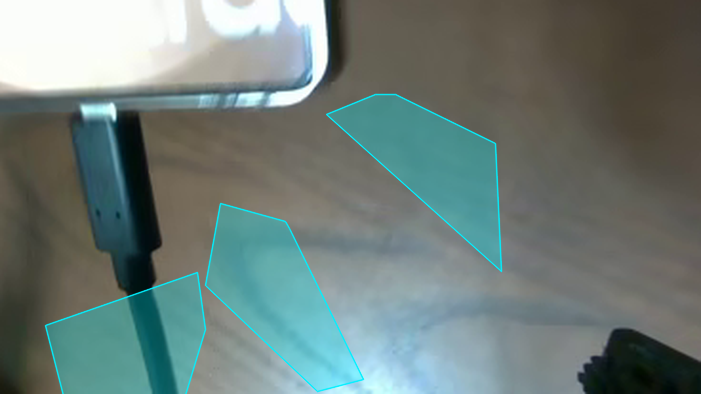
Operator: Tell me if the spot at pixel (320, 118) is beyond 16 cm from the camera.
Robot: Yes.
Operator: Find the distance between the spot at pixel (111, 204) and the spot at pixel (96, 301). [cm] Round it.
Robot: 29 cm.
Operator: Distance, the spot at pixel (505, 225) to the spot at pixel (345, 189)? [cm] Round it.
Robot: 7 cm.
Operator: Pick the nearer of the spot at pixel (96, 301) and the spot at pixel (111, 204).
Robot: The spot at pixel (111, 204).
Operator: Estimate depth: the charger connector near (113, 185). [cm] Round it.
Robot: 9 cm.
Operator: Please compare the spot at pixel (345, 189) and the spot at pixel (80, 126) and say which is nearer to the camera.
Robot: The spot at pixel (80, 126).
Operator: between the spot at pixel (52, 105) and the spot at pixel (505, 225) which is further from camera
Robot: The spot at pixel (505, 225).
